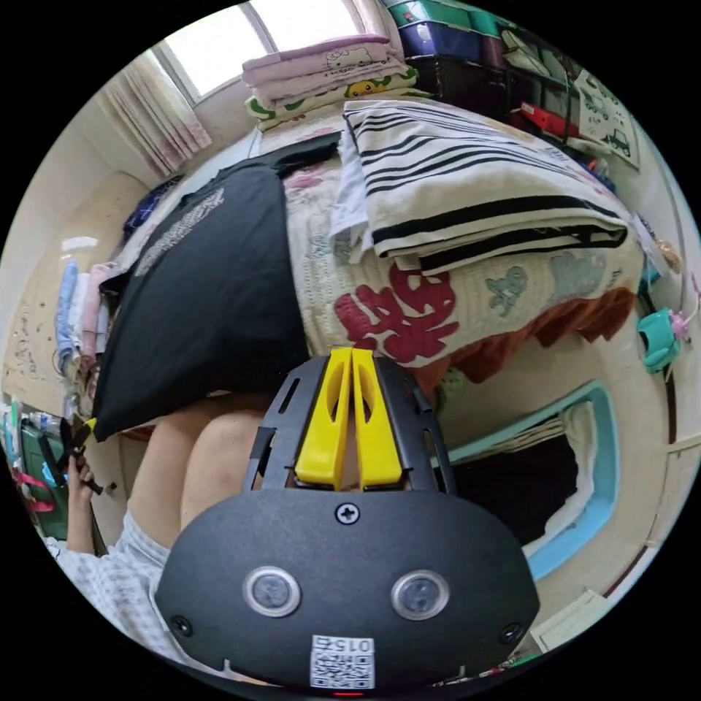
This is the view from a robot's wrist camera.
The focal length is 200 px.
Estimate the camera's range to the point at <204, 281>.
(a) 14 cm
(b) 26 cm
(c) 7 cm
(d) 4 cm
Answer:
(b)
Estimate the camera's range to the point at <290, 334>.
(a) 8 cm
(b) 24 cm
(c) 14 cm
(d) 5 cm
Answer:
(b)
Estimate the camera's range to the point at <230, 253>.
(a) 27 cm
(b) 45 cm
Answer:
(a)
